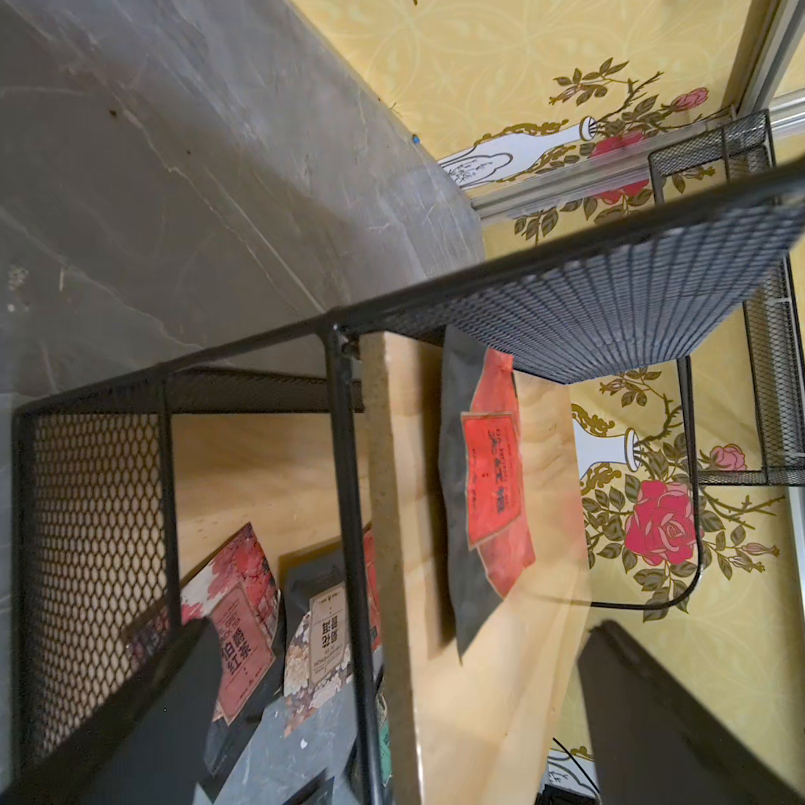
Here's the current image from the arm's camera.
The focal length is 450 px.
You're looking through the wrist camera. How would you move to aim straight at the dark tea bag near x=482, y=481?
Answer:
27 mm to the right, then 2 mm up
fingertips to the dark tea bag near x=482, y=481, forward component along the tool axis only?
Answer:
Approx. 50 mm
